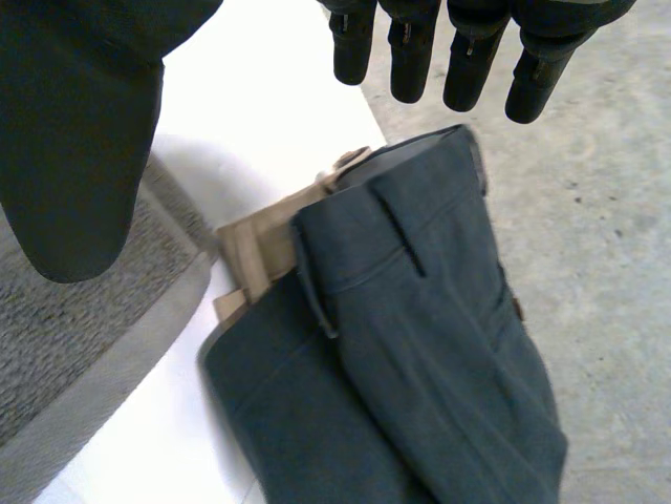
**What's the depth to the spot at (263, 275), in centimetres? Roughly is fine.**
From the lens, the spot at (263, 275) is about 22 centimetres away.

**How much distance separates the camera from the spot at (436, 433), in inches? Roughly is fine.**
The distance from the camera to the spot at (436, 433) is 7 inches.

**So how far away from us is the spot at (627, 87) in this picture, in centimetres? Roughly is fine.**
The spot at (627, 87) has a depth from the camera of 48 centimetres.

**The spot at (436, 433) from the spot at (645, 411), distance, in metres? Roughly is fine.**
The spot at (645, 411) lies at a distance from the spot at (436, 433) of about 0.72 metres.

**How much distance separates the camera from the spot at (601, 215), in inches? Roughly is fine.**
Along the camera's viewing axis, the spot at (601, 215) is 22 inches out.

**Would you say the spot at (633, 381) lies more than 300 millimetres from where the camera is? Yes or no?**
yes

